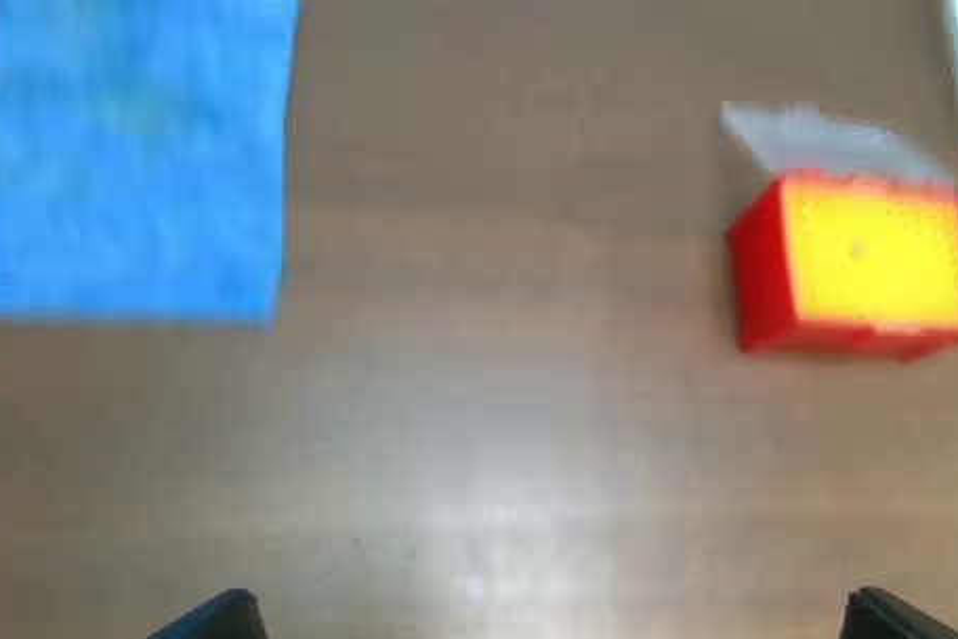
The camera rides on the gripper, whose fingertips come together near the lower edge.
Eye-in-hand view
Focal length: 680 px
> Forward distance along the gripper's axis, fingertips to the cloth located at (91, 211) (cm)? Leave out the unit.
24.7
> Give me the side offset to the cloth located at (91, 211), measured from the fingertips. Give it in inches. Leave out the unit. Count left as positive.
9.2
